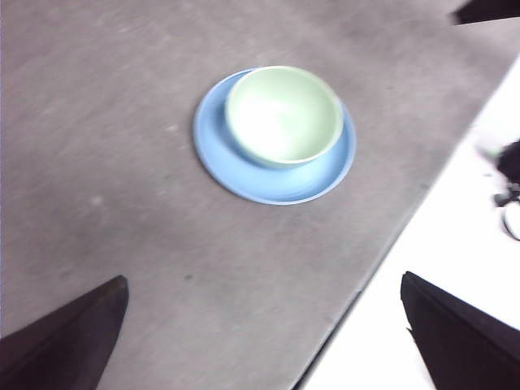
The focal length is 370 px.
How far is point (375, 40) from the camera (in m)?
0.59
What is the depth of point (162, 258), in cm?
40.0
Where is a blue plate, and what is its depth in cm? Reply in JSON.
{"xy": [271, 186], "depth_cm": 45.1}
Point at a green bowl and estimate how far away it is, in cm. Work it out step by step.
Position in the image: (284, 114)
Opposite edges: (260, 68), (307, 161)
Size in the image = sqrt((307 - 260)**2 + (161 - 68)**2) = 104 px
Actual size ~ 13.0 cm
Depth = focal length * actual size / size in the image = 370 * 13.0 / 104 = 46.2 cm
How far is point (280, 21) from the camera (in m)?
0.57
